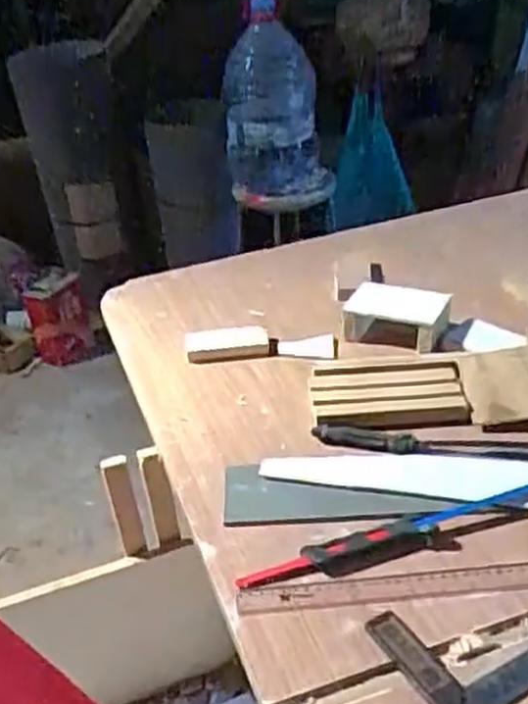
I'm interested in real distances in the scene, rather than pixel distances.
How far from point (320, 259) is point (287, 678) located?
78.4cm

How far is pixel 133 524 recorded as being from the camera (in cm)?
124.7

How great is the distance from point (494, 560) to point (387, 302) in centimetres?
41.2

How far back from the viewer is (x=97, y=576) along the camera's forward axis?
124.9 centimetres

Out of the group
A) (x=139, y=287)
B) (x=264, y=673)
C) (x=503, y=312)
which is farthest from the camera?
(x=139, y=287)

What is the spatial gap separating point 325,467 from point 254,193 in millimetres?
1757

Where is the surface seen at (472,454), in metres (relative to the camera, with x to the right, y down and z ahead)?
(0.218, 0.107, 0.811)

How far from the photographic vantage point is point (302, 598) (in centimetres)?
67.0

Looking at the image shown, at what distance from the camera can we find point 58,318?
2390 mm

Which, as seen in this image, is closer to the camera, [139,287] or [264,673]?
[264,673]

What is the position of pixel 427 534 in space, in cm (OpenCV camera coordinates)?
(15.3, 17.1, 71.8)

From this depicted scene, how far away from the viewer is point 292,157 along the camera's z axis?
7.774ft

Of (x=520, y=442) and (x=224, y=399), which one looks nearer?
(x=520, y=442)

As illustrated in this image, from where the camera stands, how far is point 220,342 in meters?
1.033

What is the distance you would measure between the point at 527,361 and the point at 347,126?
57.37 inches

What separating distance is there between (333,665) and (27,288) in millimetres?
2133

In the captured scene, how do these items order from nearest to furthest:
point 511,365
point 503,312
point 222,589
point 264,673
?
1. point 264,673
2. point 222,589
3. point 511,365
4. point 503,312

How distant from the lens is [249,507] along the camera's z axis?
0.765 metres

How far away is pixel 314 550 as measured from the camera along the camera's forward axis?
2.347 ft

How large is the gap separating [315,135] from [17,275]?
1072 millimetres

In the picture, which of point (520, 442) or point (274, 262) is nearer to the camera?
point (520, 442)

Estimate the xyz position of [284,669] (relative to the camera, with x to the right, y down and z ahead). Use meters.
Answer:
(0.017, 0.255, 0.610)

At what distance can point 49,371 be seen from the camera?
2498 mm
